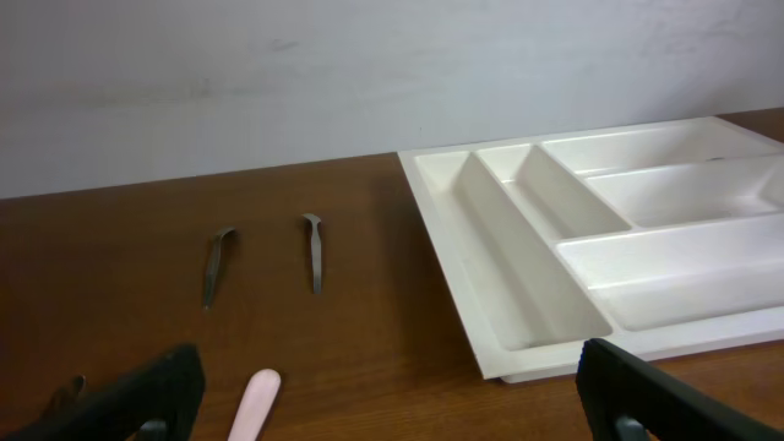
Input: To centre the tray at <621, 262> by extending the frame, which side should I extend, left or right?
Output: right
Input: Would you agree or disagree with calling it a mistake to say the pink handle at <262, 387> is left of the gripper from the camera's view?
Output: disagree
